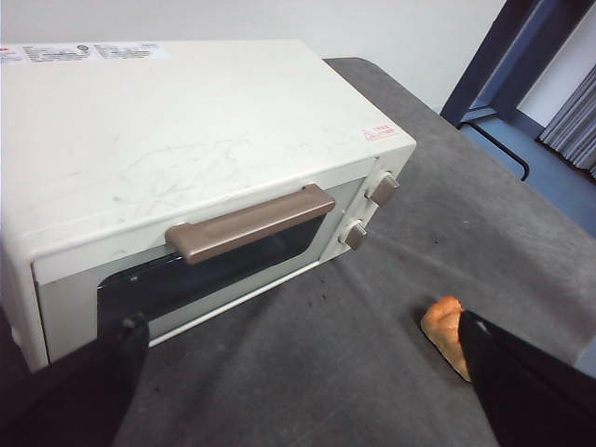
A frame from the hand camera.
gripper-frame in-plane TCP move to the golden-orange bread located at <444, 330> ... 165 millimeters right and 224 millimeters down
forward gap from the jaw tips along the gripper's pointing direction to the golden-orange bread located at <444, 330> ... 324 millimeters
